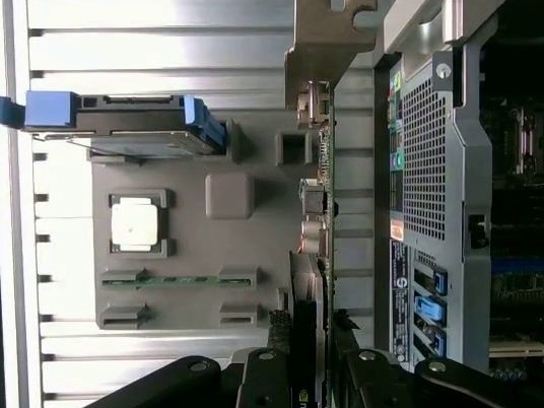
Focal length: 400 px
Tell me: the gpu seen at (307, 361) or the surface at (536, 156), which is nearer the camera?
gpu seen at (307, 361)
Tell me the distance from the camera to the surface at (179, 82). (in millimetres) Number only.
394
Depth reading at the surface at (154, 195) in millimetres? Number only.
379
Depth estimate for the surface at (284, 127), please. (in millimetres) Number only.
389
